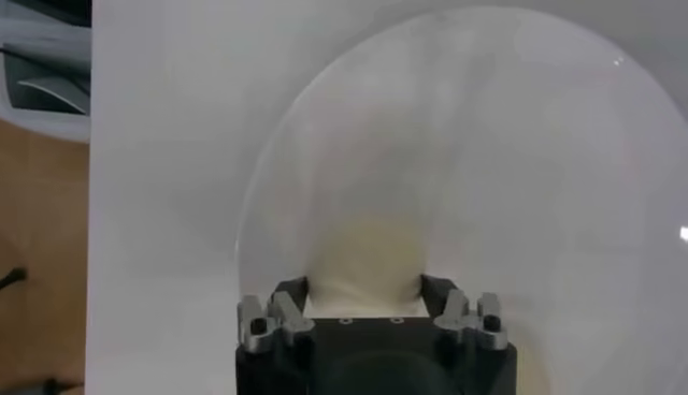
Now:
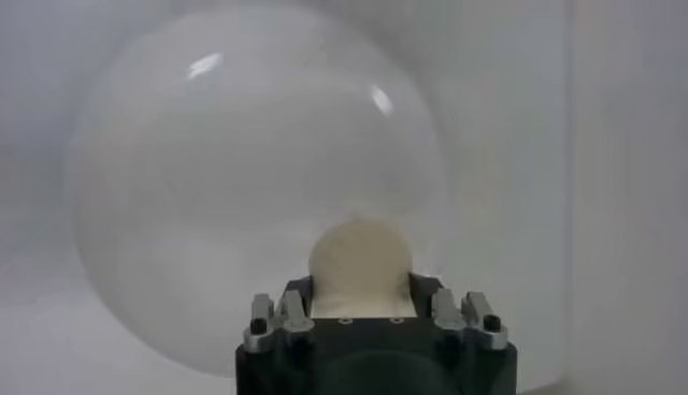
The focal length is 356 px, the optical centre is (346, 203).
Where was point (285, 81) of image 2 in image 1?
[518, 110]
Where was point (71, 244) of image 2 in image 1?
[235, 288]
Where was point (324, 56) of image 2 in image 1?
[579, 81]
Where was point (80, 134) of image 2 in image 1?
[264, 160]
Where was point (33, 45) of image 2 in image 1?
[228, 49]
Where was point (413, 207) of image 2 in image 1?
[656, 296]
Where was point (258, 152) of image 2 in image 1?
[466, 201]
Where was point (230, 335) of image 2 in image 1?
out of view
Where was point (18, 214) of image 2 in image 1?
[186, 245]
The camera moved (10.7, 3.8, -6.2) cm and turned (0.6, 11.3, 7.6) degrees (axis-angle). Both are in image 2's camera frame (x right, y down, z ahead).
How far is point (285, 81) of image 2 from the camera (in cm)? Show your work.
Same point in image 1: (518, 110)
Lens distortion: small
With the camera's turn undone = (518, 110) rotated by (-0.6, -11.3, -7.6) degrees = (426, 104)
Disparity in x = 426 - 285 = 141 px
Pixels from centre = 426 - 346 = 80 px
Depth = (focal length * move right - pixels from centre * move ahead) / disparity = (356 * 10.7 - 80 * (-6.2)) / 141 = (3809.2 - (-496)) / 141 = 4305.2 / 141 = 30.5 cm
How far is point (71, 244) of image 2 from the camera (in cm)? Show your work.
Same point in image 1: (235, 288)
Lens distortion: small
With the camera's turn undone = (235, 288) rotated by (-0.6, -11.3, -7.6) degrees = (166, 319)
Disparity in x = 166 - 71 = 95 px
Pixels from centre = 166 - 346 = -180 px
Depth = (focal length * move right - pixels from centre * move ahead) / disparity = (356 * 10.7 - (-180) * (-6.2)) / 95 = (3809.2 - 1116) / 95 = 2693.2 / 95 = 28.3 cm
